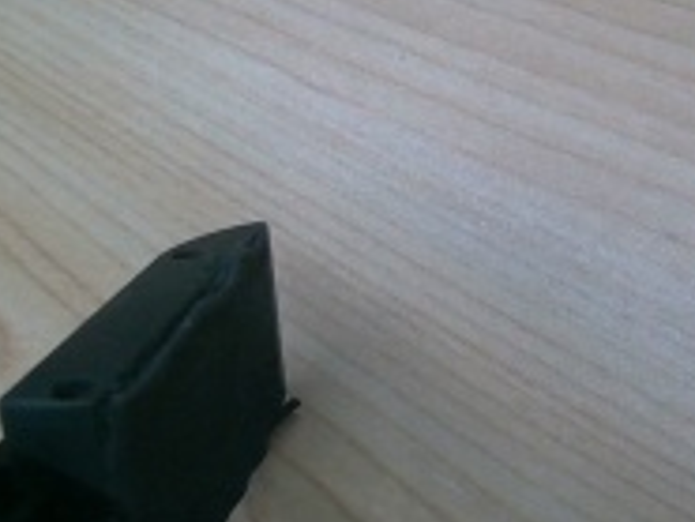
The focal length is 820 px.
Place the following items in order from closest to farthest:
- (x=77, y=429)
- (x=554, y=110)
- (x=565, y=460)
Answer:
(x=77, y=429)
(x=565, y=460)
(x=554, y=110)

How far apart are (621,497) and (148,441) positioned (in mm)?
57

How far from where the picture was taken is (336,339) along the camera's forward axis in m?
0.111

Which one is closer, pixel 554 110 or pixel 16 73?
pixel 554 110

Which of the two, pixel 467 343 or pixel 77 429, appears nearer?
pixel 77 429

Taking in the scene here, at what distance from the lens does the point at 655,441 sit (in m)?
0.098

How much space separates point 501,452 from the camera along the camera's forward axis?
10.1 centimetres

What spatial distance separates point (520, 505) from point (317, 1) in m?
0.086

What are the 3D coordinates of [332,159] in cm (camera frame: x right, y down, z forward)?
(-0.2, -1.5, 12.3)

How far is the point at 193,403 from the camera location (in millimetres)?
75

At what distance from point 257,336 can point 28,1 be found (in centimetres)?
9.0

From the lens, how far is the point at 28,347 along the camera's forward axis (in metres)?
0.119

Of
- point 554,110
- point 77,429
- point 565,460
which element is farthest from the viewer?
point 554,110

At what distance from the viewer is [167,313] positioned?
7.5 centimetres

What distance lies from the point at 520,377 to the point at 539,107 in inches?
1.66

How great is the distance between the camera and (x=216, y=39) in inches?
5.38

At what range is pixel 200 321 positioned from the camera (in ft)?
0.249

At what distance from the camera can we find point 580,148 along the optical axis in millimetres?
116

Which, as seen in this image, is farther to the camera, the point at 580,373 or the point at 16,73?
the point at 16,73

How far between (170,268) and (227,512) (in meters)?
0.024

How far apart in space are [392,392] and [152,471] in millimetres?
43

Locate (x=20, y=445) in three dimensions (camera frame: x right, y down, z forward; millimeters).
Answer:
(-23, 13, 66)

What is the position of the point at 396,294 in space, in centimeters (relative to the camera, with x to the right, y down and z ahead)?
(0.7, 0.4, 11.2)
